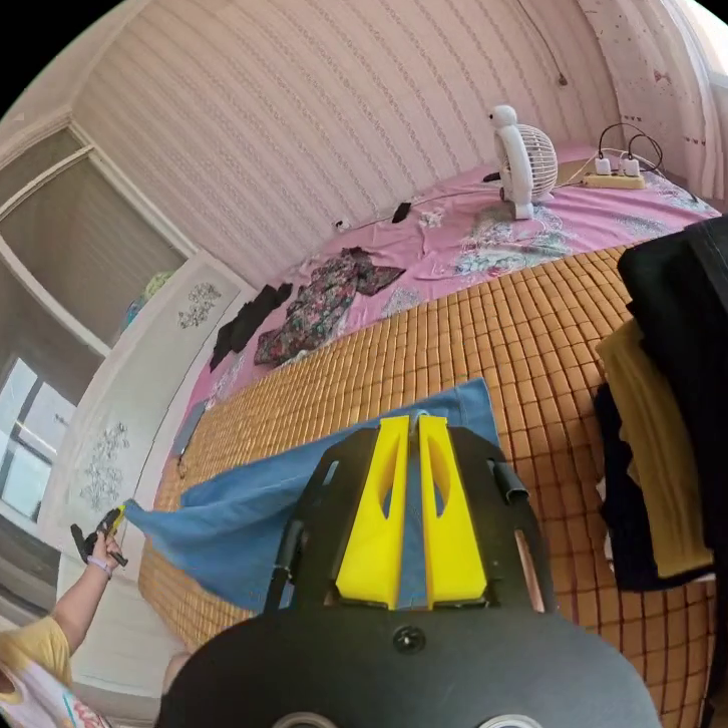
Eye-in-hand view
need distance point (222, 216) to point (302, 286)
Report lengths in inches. about 48.1 inches
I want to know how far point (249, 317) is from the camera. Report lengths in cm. about 149.3 centimeters
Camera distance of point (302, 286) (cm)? about 103.9 centimeters
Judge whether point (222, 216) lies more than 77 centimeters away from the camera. yep
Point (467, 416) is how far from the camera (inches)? about 14.8 inches
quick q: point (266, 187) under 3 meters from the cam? yep
